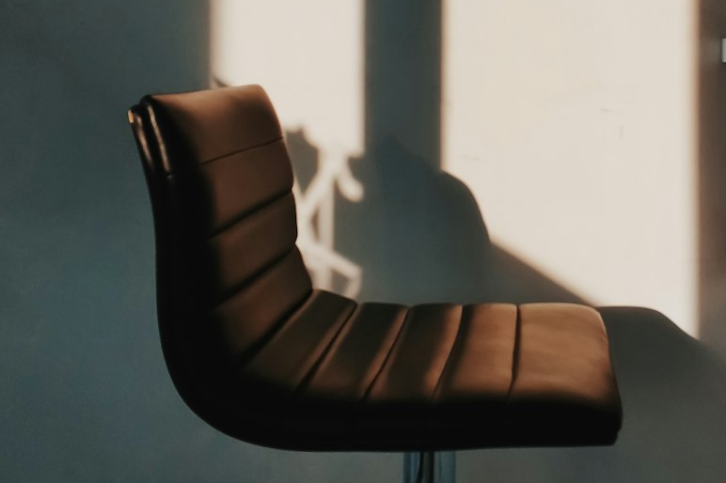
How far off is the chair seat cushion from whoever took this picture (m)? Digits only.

1.2

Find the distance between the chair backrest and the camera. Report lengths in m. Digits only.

1.2

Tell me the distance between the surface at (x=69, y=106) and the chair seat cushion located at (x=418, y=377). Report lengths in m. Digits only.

0.6

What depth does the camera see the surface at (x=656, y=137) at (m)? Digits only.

1.6

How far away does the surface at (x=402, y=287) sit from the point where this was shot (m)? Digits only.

1.6

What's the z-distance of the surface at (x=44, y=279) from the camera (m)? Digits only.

1.6

